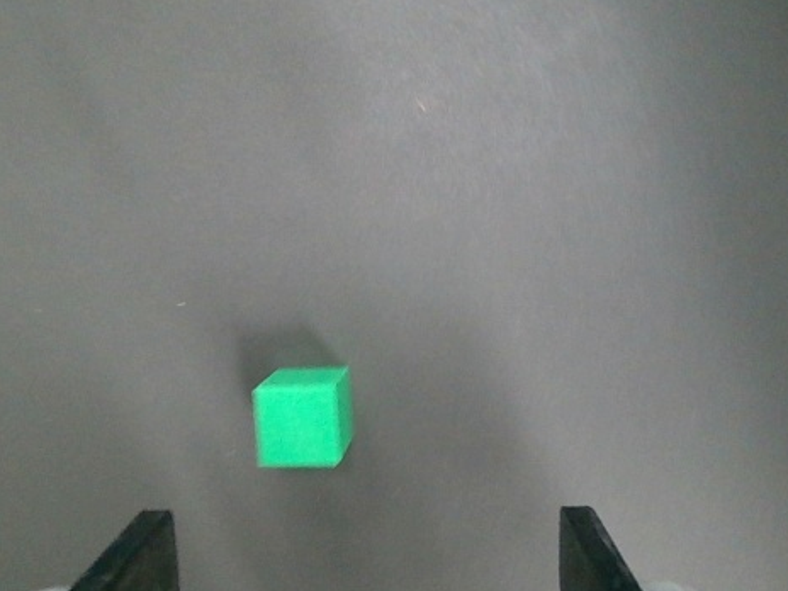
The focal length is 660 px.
What is the fingertip distance to the green cube at (304,416) in cm?
Answer: Around 12.2 centimeters.
